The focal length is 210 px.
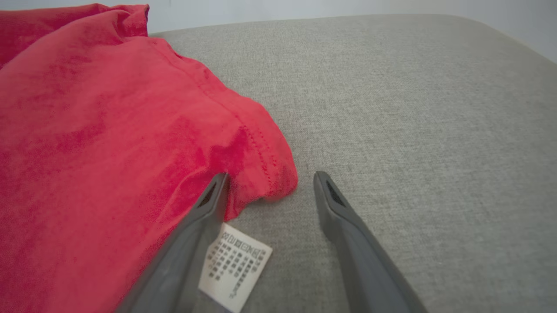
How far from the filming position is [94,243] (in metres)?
0.089

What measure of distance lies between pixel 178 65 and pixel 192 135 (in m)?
0.092

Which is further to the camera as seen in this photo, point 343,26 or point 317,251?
point 343,26

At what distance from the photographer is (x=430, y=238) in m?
0.089

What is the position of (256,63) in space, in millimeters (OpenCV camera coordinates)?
(-19, -90, 177)

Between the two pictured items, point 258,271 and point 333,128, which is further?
point 333,128

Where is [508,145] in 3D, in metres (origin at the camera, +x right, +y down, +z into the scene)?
(0.132, -0.015, 0.116)

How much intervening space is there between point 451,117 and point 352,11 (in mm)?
410

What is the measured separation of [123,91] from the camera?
0.143 meters

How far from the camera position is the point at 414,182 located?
10.4 cm

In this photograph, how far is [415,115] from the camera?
13.1cm

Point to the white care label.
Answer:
[235, 263]

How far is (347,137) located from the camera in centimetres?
12.1

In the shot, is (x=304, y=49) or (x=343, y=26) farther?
(x=343, y=26)

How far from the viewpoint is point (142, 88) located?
14.8cm

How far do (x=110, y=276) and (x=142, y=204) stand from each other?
0.103ft

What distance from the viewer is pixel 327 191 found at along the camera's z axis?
92 mm

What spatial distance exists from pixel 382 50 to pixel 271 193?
179 mm
